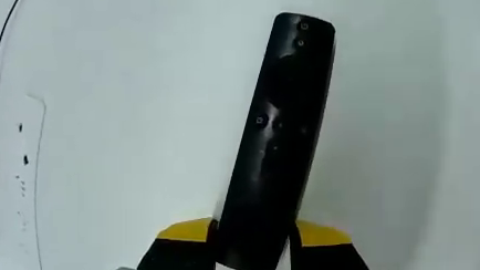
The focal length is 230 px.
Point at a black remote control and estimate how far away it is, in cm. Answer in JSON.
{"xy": [279, 141], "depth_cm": 11.2}
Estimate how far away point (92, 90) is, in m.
0.147
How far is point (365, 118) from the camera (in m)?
0.132
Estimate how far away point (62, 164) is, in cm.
13.9
